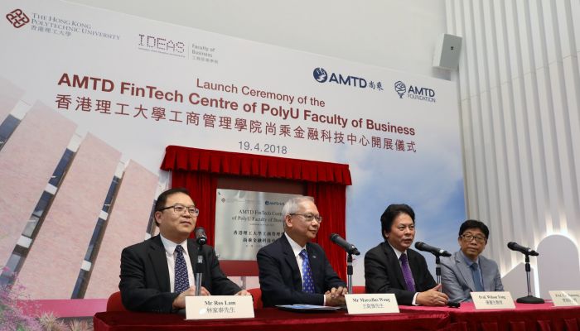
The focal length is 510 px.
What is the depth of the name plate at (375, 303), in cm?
206.6
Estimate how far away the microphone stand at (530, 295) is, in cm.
286.4
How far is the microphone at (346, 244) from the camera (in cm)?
234.0
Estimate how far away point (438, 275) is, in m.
2.691
